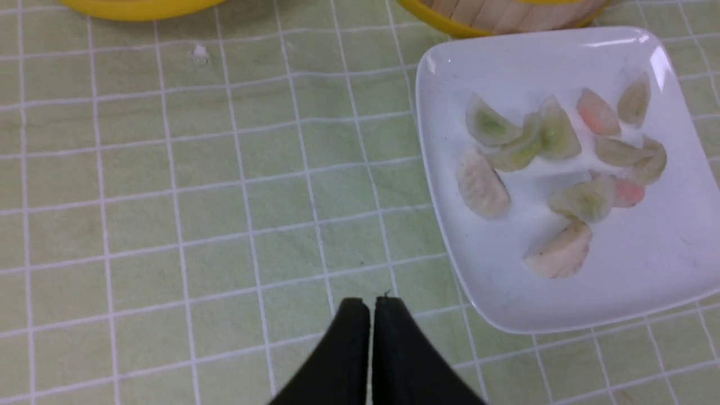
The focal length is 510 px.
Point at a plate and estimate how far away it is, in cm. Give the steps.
Pixel: (651, 268)
Edge pixels: (548, 32), (596, 325)
Span in pixels = √((596 - 548)² + (325 - 32)²) = 297 px
Actual span ≈ 24.6 cm
Distance = focal length × actual span / span in pixels = 510 × 24.6 / 297 = 42.2 cm
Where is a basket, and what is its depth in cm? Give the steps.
Pixel: (466, 18)
Edge pixels: (419, 18), (592, 18)
Span in pixels = 592 - 419 = 173 px
Actual span ≈ 15.4 cm
Distance = focal length × actual span / span in pixels = 510 × 15.4 / 173 = 45.4 cm
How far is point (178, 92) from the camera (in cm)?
39.4
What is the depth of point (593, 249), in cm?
40.7
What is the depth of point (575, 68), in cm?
45.0
